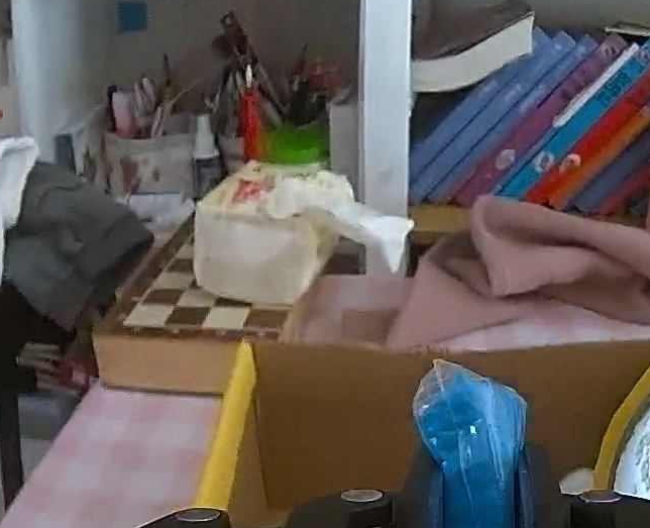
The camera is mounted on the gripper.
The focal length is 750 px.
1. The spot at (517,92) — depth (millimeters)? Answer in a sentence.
Looking through the camera, the spot at (517,92) is about 728 millimeters away.
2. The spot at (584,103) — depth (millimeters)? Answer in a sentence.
Looking through the camera, the spot at (584,103) is about 715 millimeters away.
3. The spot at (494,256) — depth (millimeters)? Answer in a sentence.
Looking through the camera, the spot at (494,256) is about 603 millimeters away.
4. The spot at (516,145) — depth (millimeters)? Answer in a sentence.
Looking through the camera, the spot at (516,145) is about 747 millimeters away.
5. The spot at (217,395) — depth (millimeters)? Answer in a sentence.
Looking through the camera, the spot at (217,395) is about 552 millimeters away.
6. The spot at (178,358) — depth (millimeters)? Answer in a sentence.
Looking through the camera, the spot at (178,358) is about 545 millimeters away.
